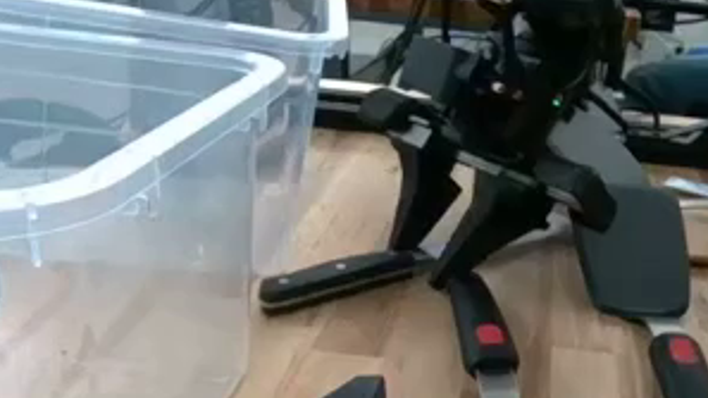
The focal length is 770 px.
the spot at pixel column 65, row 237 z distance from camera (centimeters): 23.0
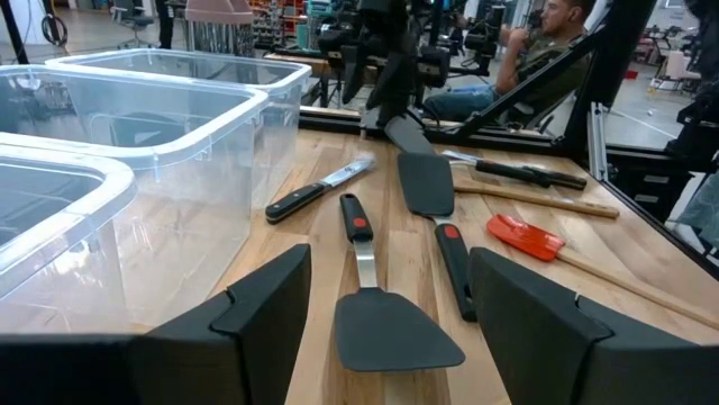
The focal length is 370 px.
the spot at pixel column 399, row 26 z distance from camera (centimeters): 47.7
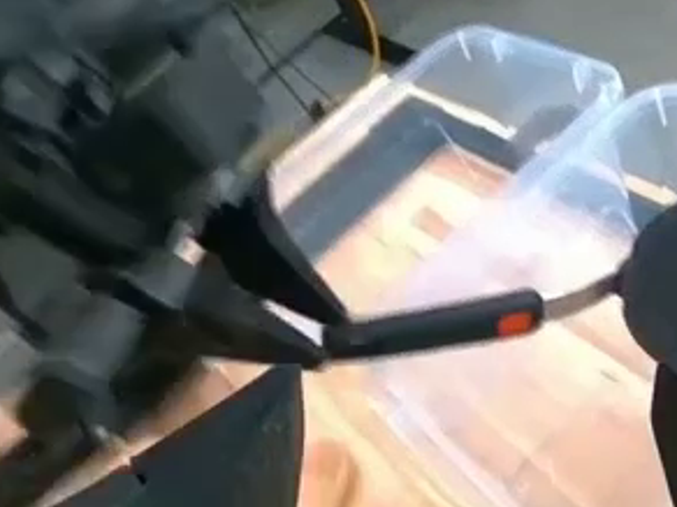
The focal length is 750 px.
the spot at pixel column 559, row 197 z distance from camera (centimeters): 45.0
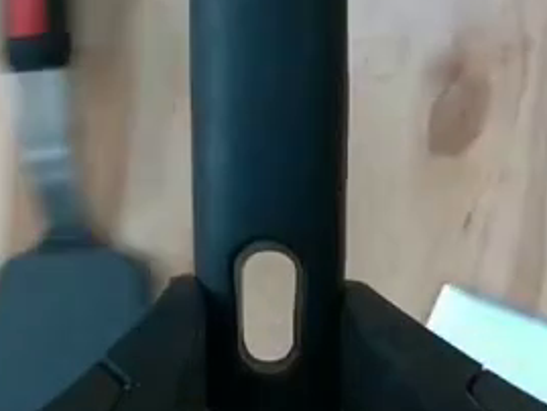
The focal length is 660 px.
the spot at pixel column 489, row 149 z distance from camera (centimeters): 22.2
